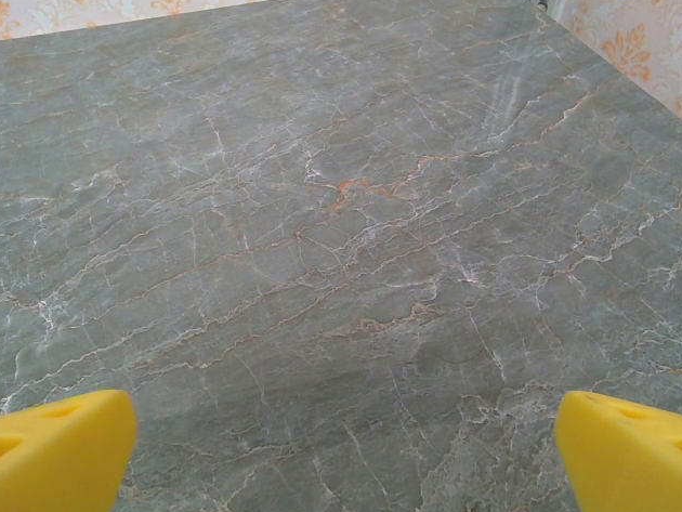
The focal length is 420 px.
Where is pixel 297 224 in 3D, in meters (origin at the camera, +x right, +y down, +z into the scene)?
(-0.022, -0.016, 0.212)

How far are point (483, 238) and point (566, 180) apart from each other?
0.213 ft

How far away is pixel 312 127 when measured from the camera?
0.856 ft

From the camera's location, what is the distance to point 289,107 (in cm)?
27.5

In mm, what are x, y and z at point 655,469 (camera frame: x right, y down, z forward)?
(49, 33, 66)

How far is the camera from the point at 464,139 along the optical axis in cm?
24.7

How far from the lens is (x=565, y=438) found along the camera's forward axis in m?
0.091

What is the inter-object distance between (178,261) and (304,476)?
0.373ft

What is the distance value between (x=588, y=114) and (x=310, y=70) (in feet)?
0.611

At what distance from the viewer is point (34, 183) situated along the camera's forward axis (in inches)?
9.53

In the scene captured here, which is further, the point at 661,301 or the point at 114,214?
the point at 114,214

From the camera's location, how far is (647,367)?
0.520ft

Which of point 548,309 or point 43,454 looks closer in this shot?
point 43,454

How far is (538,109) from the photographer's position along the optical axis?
0.261 metres

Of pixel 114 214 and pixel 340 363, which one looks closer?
pixel 340 363

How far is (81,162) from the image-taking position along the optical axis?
252 millimetres

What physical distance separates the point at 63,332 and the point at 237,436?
9.3cm

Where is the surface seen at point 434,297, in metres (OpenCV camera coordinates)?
(0.040, 0.018, 0.182)

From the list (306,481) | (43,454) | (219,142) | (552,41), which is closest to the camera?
(43,454)

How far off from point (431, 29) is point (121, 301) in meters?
0.300

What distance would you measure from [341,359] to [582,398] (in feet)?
0.316

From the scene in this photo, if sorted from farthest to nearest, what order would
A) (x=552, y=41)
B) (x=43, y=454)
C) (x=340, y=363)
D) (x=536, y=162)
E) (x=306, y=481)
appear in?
(x=552, y=41) > (x=536, y=162) > (x=340, y=363) > (x=306, y=481) > (x=43, y=454)

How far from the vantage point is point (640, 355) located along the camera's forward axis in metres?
0.162
